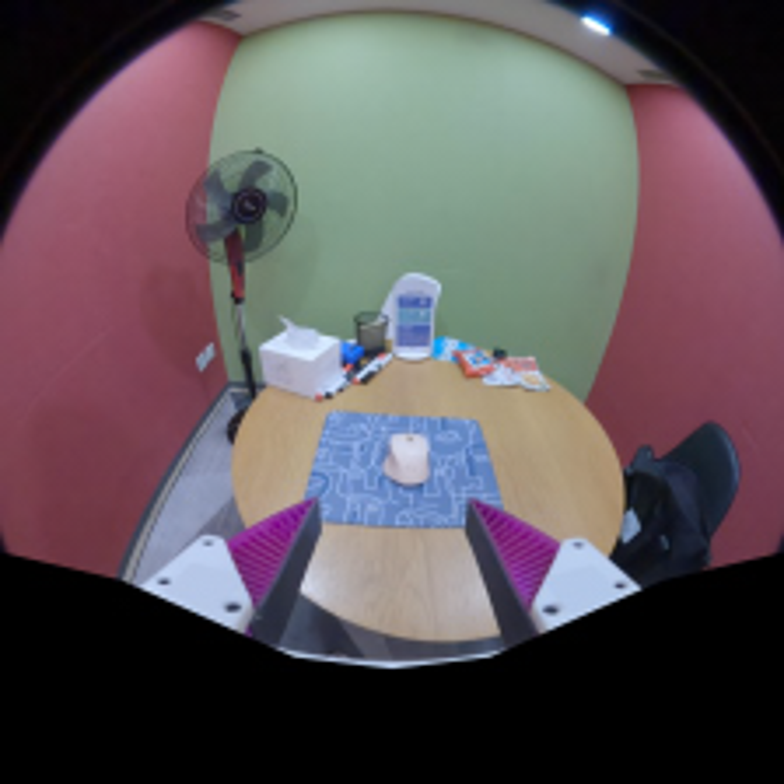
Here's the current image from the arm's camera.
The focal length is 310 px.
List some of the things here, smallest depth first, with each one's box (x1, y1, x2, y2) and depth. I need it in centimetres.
1. blue patterned mat: [304, 413, 500, 528], 44.9 cm
2. white computer mouse: [382, 434, 430, 486], 45.1 cm
3. white tissue box: [259, 332, 340, 399], 60.7 cm
4. small blue object: [343, 343, 364, 364], 72.7 cm
5. snack packet: [455, 346, 497, 378], 76.2 cm
6. black standing fan: [186, 150, 298, 399], 79.7 cm
7. snack packet: [430, 336, 472, 364], 87.4 cm

